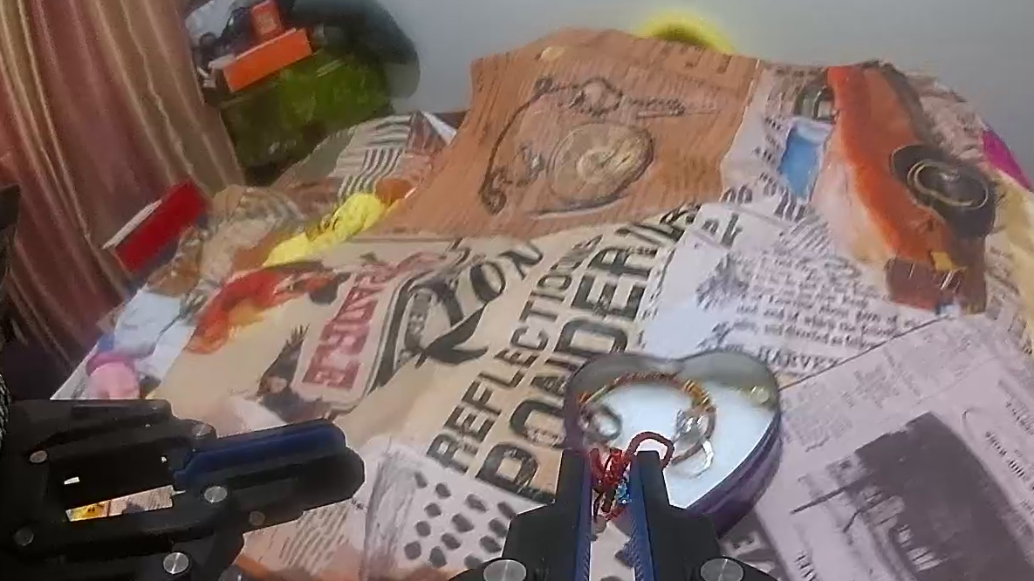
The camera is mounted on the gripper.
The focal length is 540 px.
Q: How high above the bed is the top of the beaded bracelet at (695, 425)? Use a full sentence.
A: Measured up from the bed, the highest point of the beaded bracelet at (695, 425) is at 19 mm.
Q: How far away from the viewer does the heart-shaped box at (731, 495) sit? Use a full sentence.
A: The distance from the camera to the heart-shaped box at (731, 495) is 205 mm.
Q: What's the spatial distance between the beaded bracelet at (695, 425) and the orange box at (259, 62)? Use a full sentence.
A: The estimated distance from the orange box at (259, 62) to the beaded bracelet at (695, 425) is 1608 mm.
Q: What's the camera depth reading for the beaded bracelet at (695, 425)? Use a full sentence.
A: The z-distance from the camera to the beaded bracelet at (695, 425) is 237 mm.
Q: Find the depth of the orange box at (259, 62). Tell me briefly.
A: The orange box at (259, 62) sits 1173 mm from the camera.
